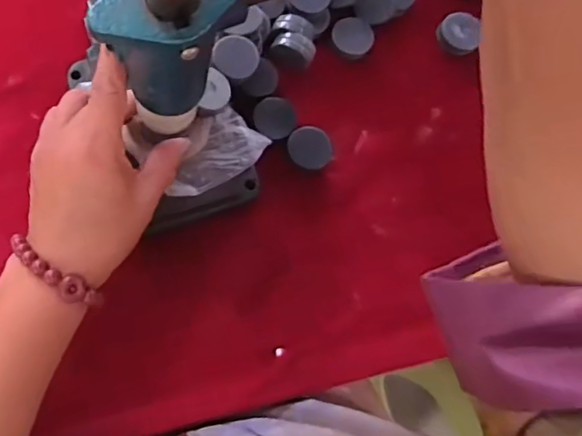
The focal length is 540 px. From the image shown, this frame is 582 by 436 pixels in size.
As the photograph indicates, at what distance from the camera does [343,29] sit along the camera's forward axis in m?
0.441

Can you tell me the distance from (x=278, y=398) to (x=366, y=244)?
128 mm

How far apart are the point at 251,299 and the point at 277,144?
11.6 cm

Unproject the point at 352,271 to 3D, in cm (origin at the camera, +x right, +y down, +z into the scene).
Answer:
(4.0, 3.6, 42.9)

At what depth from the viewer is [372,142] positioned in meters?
0.446

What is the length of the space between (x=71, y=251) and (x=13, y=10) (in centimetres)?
24.1

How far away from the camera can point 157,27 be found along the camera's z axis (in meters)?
0.210

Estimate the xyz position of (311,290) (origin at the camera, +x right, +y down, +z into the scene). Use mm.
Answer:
(11, 50, 417)

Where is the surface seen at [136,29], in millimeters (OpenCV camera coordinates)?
(-63, -78, 208)

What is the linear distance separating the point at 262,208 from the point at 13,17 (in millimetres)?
256

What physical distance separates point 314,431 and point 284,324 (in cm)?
8.6

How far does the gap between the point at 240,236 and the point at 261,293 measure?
44mm

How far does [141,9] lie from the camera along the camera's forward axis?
0.683 ft

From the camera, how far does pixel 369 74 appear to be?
451 millimetres

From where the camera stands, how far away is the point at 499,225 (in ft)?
0.904

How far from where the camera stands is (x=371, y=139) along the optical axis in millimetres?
446

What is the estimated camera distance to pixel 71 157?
27.7 cm

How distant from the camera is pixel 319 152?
42.1 centimetres
